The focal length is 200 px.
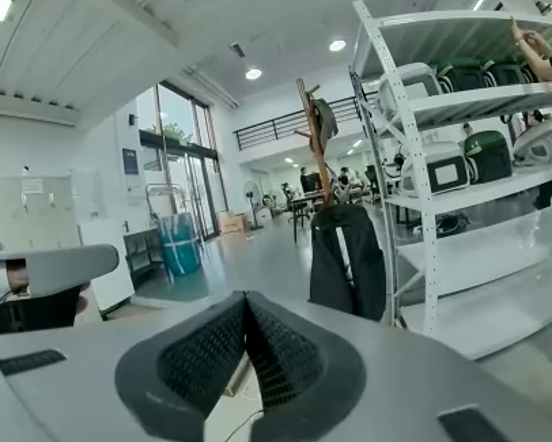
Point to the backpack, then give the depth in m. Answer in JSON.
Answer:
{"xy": [344, 261], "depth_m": 0.868}

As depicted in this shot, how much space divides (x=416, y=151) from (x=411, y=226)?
254.8cm

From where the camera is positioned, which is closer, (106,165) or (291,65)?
(106,165)

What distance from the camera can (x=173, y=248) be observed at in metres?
2.77

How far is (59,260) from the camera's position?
104 mm

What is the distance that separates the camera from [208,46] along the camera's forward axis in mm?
1433

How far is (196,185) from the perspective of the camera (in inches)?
194.42

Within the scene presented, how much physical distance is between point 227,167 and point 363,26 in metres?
5.50

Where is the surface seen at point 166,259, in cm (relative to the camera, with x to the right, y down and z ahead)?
(-161.3, 61.0, 281.2)

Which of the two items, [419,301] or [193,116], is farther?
[193,116]

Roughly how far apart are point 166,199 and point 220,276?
7.416 ft

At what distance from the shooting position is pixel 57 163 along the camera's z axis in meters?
1.65

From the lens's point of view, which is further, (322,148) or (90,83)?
(90,83)

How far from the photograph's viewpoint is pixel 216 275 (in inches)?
107.30

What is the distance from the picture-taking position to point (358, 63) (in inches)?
41.58

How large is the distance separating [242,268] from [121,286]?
161.4 centimetres

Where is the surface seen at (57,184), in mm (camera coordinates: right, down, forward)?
(-2316, -314, 1450)

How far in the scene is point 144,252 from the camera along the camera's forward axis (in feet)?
9.86
